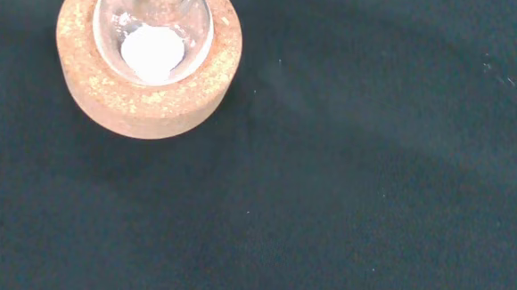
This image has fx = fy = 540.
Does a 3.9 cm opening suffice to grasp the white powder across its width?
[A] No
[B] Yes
B
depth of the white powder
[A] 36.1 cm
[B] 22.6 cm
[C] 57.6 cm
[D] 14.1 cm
B
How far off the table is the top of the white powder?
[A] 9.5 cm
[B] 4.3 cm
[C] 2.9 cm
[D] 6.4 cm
B
